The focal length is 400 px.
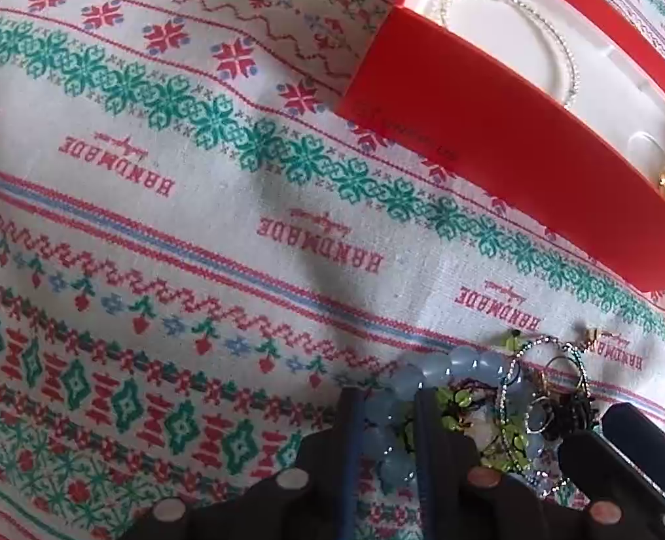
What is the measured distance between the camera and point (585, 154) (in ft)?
0.340

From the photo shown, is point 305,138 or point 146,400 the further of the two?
point 305,138

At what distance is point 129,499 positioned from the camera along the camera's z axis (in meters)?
0.093

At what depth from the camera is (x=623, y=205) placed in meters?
0.115

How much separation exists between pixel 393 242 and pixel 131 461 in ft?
0.351

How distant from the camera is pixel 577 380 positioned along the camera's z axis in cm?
14.5

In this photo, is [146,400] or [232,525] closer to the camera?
[232,525]

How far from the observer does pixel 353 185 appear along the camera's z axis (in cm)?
13.1

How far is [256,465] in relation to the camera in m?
0.108

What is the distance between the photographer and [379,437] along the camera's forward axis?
0.397 ft

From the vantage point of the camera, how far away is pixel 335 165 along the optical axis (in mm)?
131

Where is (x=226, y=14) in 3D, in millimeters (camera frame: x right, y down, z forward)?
(-41, -92, 121)

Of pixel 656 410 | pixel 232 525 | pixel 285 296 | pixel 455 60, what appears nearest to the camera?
pixel 232 525

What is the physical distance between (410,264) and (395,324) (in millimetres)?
20

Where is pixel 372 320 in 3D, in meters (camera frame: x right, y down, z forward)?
(0.013, 0.016, 0.127)

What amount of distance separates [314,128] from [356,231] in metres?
0.039

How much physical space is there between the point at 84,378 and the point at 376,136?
0.125 meters

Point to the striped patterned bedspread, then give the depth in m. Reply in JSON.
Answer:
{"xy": [144, 204], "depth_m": 0.110}
